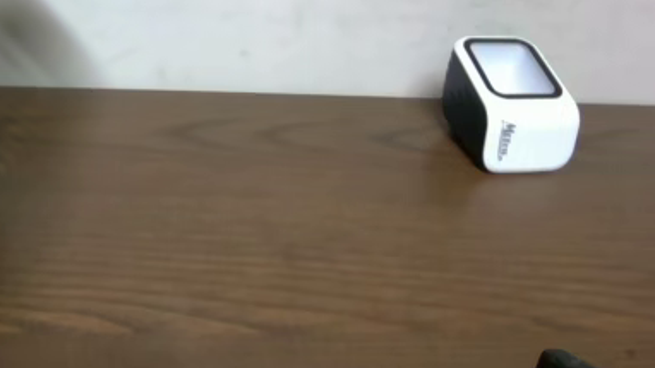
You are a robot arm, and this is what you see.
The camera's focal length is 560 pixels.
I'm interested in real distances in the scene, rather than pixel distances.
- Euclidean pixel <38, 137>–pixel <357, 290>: 32.4 centimeters
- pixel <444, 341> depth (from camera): 33.4 centimeters
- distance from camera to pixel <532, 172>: 52.1 centimeters
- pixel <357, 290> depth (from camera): 36.1 centimeters
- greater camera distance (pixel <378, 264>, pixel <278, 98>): Pixel <278, 98>
